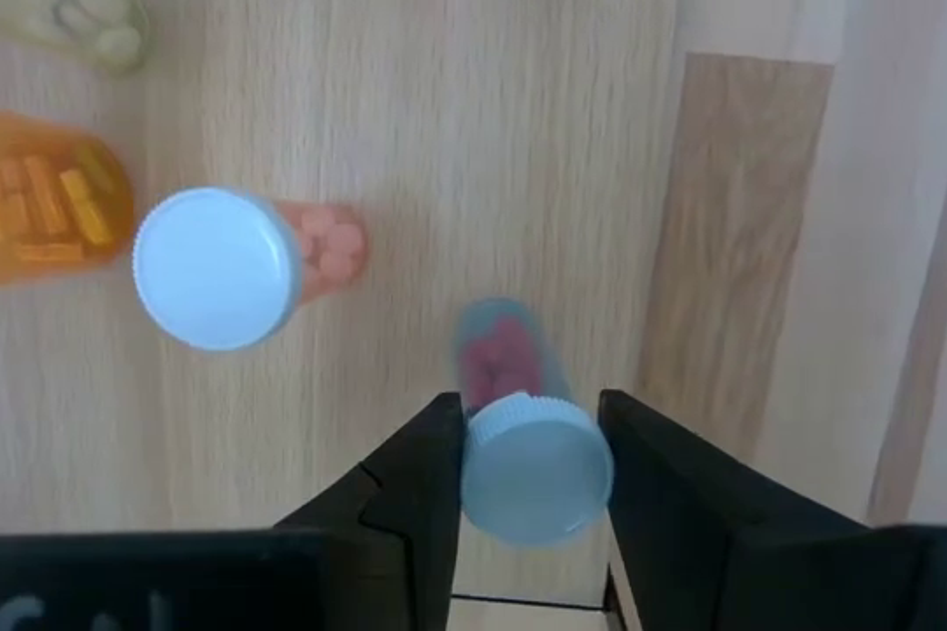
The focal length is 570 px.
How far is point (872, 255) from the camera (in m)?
0.191
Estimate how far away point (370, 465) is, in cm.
7.6
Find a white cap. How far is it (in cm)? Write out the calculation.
Pixel: (218, 255)
Opposite edges: (134, 269), (302, 269)
Size in the image = 302 − 134 = 168 px
Real size ≈ 2.6 cm
Depth = focal length × real size ÷ size in the image = 570 × 2.6 ÷ 168 = 8.8 cm
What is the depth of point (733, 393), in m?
0.202
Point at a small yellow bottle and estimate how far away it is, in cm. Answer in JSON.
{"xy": [20, 186], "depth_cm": 13.1}
